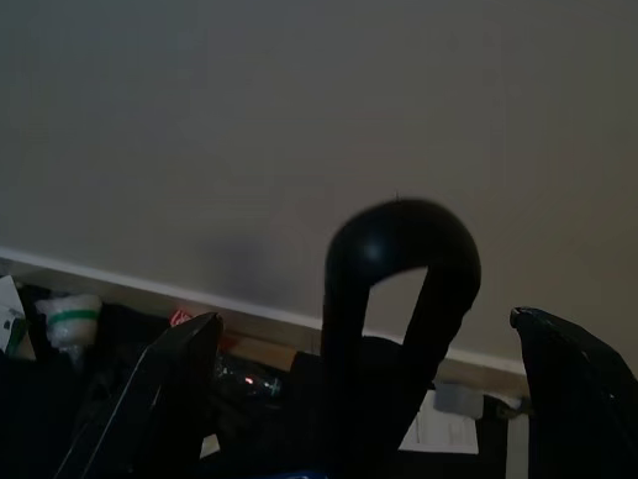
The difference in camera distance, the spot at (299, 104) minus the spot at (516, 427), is -30 centimetres.
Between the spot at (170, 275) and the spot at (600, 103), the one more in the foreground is the spot at (600, 103).
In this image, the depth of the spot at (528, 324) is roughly 10 centimetres.
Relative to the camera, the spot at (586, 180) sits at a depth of 44 centimetres.
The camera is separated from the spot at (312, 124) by 47 centimetres.
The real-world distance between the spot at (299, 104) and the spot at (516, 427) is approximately 60 centimetres.
